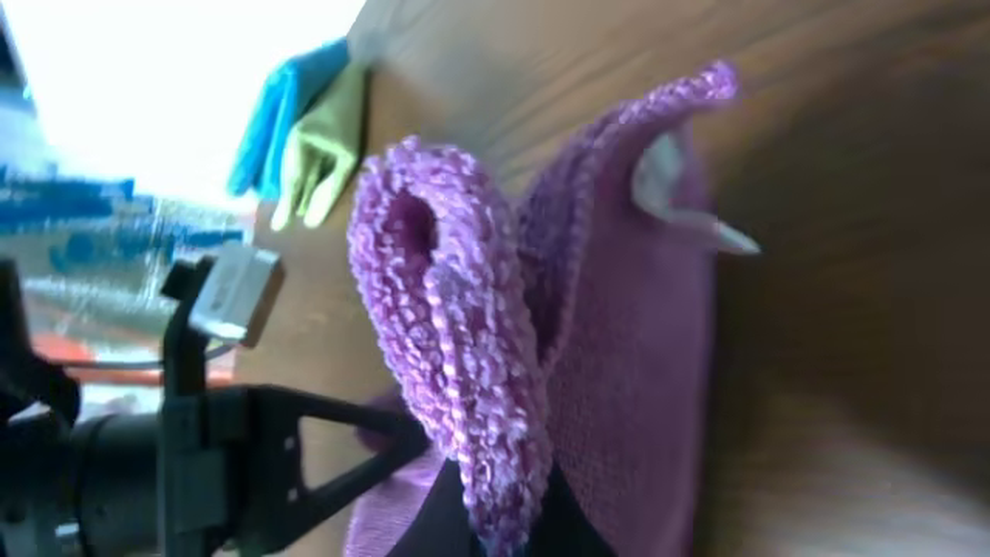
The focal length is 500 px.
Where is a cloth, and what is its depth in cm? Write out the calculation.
Pixel: (320, 155)
Endpoints: (304, 222), (343, 68)
Size in pixels = √((343 − 304)² + (222 − 68)²) = 159 px
Real size ≈ 15.3 cm
Distance = focal length × real size / size in pixels = 500 × 15.3 / 159 = 48.1 cm
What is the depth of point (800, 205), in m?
0.129
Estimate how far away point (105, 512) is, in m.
0.182
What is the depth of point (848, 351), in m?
0.115
